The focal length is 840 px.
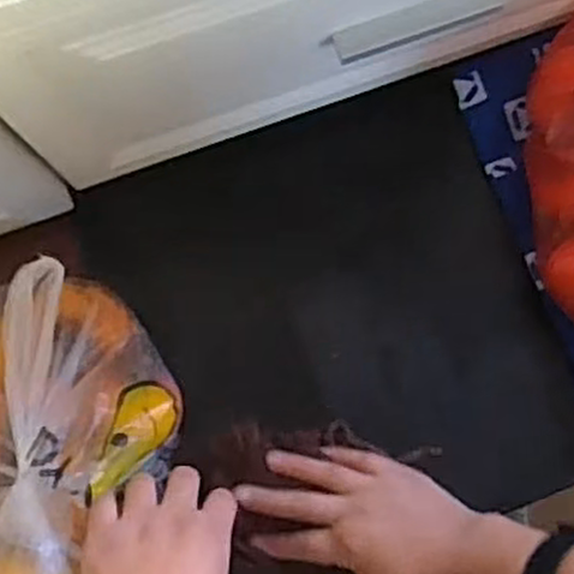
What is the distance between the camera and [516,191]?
621mm

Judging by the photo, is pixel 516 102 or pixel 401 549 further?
pixel 516 102

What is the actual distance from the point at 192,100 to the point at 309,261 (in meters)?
0.140

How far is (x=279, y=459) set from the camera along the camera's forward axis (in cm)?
57.3

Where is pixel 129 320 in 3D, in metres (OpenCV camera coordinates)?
(-0.101, 0.024, 0.576)

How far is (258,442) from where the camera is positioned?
0.574 meters

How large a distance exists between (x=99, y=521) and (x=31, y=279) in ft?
0.471

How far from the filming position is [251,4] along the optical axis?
1.524 ft

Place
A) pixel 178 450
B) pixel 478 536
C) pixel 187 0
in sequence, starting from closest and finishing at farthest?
pixel 187 0
pixel 478 536
pixel 178 450

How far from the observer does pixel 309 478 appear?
1.848 feet

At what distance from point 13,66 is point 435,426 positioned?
352 millimetres

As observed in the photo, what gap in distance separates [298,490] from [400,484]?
69 mm

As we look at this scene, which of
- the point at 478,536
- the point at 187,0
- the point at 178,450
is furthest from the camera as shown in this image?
the point at 178,450

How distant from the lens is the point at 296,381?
607 millimetres

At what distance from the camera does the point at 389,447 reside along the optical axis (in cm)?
58.6

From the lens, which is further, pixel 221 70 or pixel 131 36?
pixel 221 70

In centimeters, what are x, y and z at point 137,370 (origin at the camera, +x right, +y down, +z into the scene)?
(-9.5, 5.6, 56.5)

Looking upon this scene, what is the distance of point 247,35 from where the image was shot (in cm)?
49.6

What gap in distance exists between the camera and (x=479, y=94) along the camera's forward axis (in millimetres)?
635

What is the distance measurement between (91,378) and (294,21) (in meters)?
0.247

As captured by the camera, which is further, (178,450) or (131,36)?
(178,450)

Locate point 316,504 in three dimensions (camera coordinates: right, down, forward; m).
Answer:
(0.020, 0.146, 0.551)

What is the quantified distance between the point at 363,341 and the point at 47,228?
233mm
